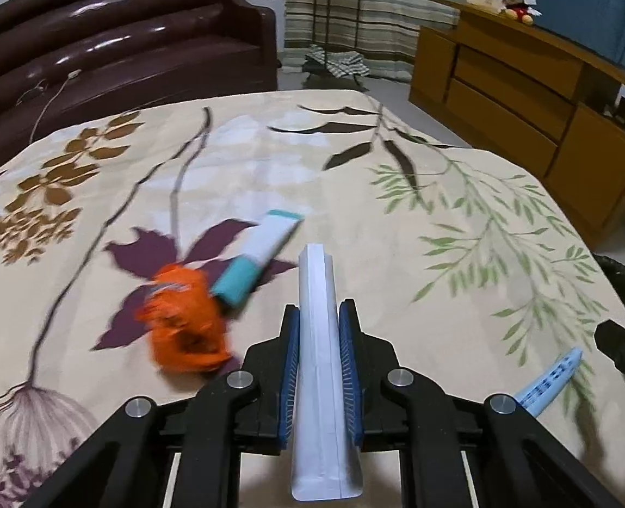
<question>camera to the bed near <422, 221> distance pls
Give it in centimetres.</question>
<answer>23.7</answer>
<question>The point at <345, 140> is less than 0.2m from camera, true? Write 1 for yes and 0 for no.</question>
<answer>0</answer>
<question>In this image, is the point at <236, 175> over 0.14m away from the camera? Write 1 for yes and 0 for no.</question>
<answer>1</answer>
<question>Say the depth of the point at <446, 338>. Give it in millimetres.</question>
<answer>174</answer>
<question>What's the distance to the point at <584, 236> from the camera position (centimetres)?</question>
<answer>100.9</answer>
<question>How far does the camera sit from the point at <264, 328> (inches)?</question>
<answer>6.9</answer>
